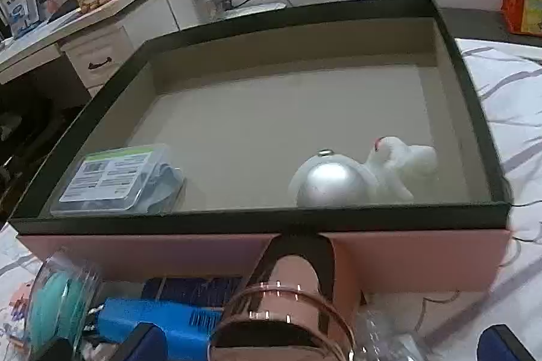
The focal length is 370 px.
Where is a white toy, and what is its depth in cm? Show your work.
Position in the image: (395, 170)
Edges: (293, 175), (437, 167)
Span in pixels = √((437 - 293)² + (175 - 167)²) = 144 px
Actual span ≈ 6.4 cm
Depth = focal length × actual span / span in pixels = 370 × 6.4 / 144 = 16.4 cm
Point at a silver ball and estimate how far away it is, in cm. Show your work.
Position in the image: (331, 184)
Edges: (300, 184), (367, 184)
Span in pixels = 367 - 300 = 67 px
Actual span ≈ 2.9 cm
Depth = focal length × actual span / span in pixels = 370 × 2.9 / 67 = 16.0 cm
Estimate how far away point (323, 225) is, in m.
0.14
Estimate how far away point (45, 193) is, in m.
0.21
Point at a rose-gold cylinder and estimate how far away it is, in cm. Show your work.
Position in the image: (281, 344)
Edges: (223, 310), (352, 334)
Span in pixels = √((352 - 223)² + (334 - 310)²) = 131 px
Actual span ≈ 3.9 cm
Depth = focal length × actual span / span in pixels = 370 × 3.9 / 131 = 11.0 cm
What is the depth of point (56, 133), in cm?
170.2
